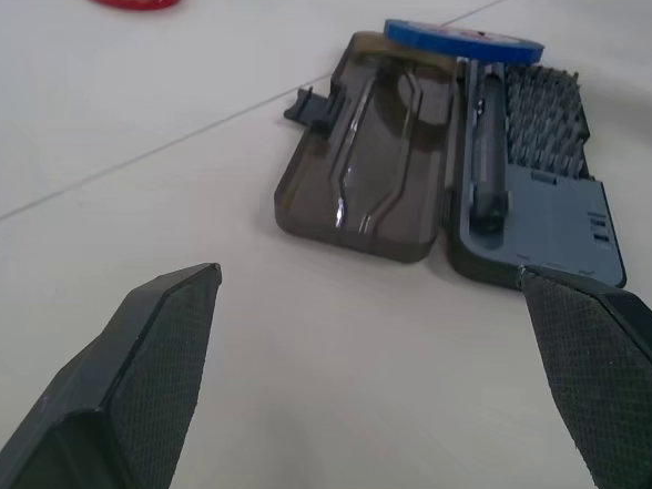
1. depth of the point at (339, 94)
Roughly 28.2 cm
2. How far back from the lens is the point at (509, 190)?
Roughly 22.3 cm
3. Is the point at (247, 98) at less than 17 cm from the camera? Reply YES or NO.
NO
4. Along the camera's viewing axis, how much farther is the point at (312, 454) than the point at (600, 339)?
Roughly 6.2 cm
